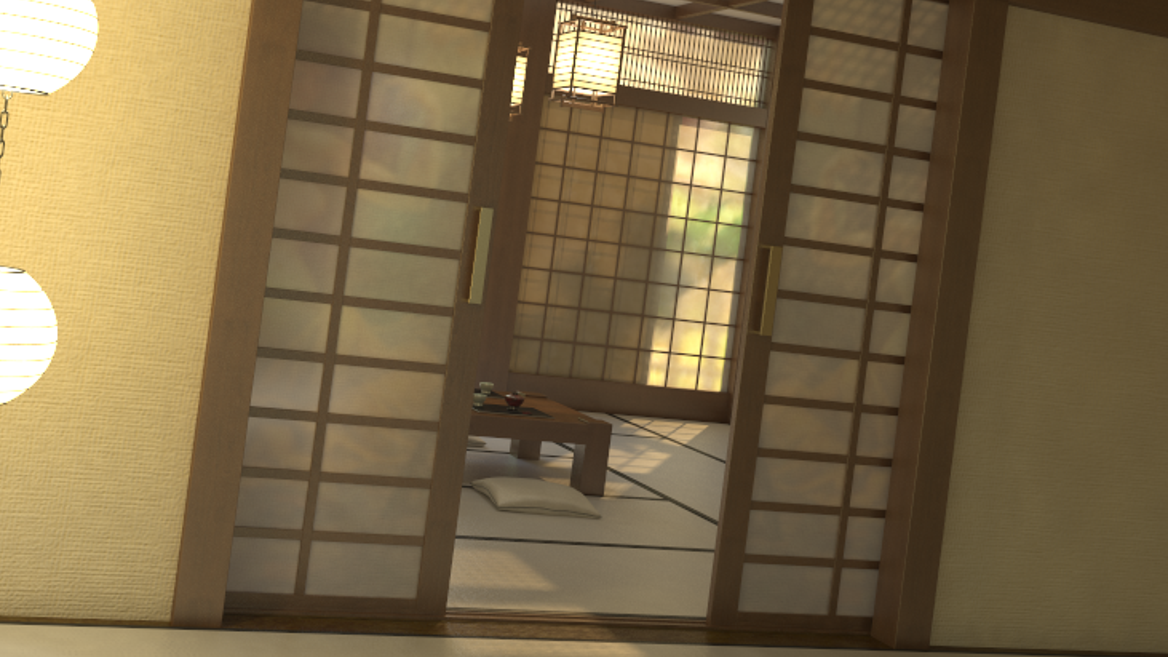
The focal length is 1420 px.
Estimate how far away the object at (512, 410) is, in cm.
697.2
